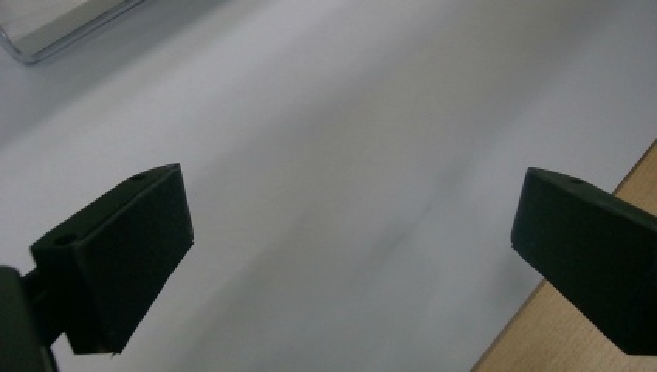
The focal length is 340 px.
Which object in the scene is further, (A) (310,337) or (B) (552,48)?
(B) (552,48)

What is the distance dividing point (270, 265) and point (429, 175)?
7.3 cm

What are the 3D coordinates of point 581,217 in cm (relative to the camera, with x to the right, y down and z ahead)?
(5.4, 0.7, 7.2)

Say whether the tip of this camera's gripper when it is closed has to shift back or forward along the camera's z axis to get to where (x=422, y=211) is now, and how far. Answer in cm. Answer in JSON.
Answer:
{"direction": "forward", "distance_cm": 2.0}

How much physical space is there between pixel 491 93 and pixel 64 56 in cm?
22.7

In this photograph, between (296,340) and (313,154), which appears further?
(313,154)

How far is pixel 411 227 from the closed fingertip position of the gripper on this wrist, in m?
0.03

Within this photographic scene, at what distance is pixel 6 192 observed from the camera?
0.15m

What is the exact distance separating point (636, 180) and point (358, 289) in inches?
4.60

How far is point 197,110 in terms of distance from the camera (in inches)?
6.38

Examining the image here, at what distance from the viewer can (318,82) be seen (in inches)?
6.45

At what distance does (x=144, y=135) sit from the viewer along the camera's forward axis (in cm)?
15.8

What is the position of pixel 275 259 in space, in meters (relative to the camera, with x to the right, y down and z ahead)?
(-0.020, 0.028, 0.127)

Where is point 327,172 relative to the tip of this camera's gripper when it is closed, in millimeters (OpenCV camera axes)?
(-10, -8, 30)

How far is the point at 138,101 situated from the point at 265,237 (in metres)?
0.10

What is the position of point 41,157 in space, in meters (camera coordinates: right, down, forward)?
(-0.136, -0.014, 0.157)

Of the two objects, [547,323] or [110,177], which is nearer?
[547,323]

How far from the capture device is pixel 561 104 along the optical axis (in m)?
0.15

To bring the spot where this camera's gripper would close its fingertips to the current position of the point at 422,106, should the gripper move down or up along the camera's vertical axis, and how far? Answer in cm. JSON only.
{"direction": "up", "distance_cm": 3.9}

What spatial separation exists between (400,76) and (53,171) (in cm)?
16.8

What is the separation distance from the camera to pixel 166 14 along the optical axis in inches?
7.67

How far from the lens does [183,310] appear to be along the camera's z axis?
0.12 metres

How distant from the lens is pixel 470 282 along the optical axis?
0.12 meters

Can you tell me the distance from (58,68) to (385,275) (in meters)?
0.20

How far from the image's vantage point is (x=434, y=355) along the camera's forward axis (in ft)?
0.36
